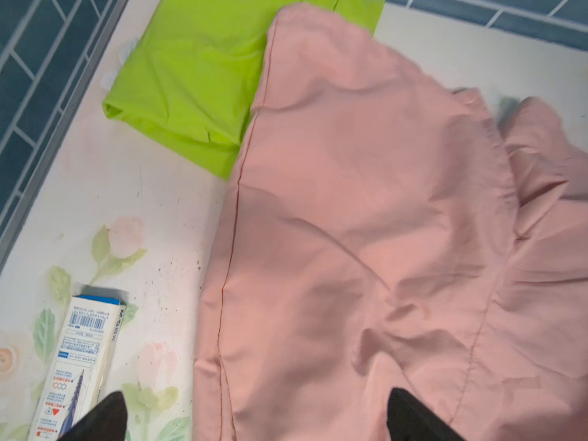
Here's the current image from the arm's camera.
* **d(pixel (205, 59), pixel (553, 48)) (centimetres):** 51.9
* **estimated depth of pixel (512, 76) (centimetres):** 45.1
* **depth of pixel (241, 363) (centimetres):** 25.1
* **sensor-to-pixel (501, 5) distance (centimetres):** 45.1
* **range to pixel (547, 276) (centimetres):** 34.9
